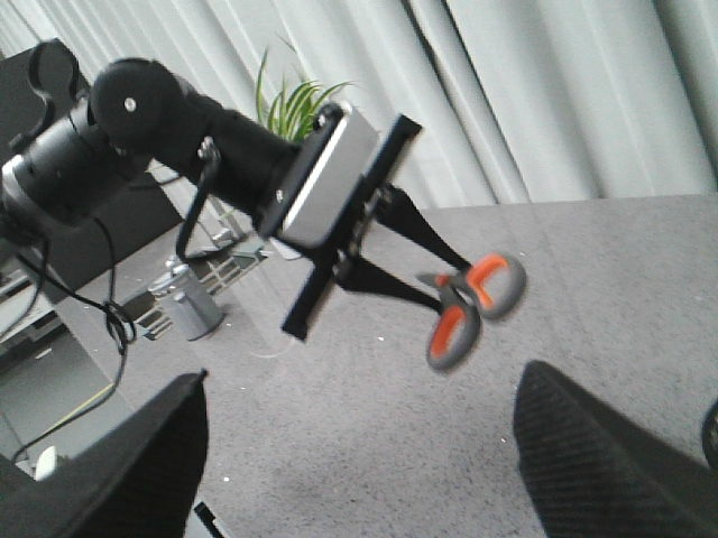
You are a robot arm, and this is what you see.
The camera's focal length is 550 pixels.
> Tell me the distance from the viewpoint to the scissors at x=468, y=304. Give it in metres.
The depth is 0.337 m.
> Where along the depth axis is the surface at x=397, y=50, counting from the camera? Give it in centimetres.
89.4 cm from the camera.
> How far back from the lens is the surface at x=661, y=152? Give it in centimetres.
Around 68.6 cm.
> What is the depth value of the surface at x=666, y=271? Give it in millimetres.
It's 577 mm away.
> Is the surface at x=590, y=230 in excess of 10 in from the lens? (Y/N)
Y.
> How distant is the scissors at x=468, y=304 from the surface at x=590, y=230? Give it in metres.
About 0.455 m.
